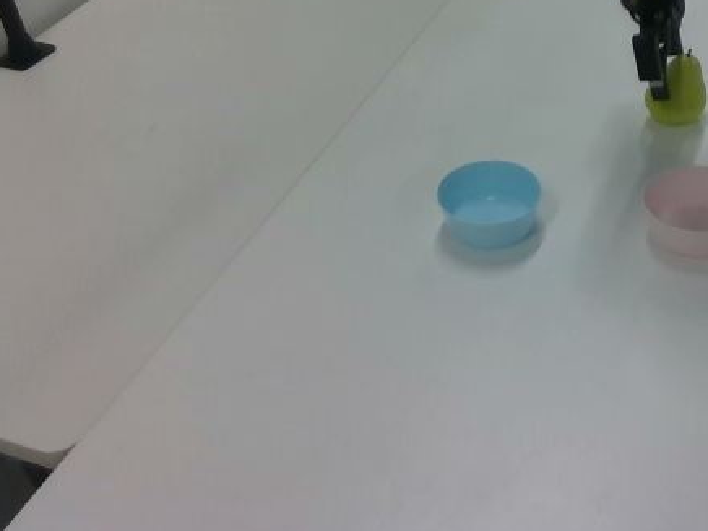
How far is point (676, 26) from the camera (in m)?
1.227
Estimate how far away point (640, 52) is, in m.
1.134
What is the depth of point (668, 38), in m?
1.157
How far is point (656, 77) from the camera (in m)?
1.144
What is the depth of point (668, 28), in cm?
115.7
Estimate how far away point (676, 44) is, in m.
1.248
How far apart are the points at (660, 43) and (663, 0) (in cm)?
6.1
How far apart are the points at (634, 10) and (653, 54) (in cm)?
5.7
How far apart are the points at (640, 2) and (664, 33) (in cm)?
5.4
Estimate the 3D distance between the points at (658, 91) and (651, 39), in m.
0.083
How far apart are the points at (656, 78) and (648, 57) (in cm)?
2.8
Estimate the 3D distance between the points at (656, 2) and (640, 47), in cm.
5.4
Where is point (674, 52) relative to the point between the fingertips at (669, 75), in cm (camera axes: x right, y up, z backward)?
1.1, 3.1, -2.7
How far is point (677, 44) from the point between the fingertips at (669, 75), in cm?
4.6
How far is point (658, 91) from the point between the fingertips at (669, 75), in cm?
6.0
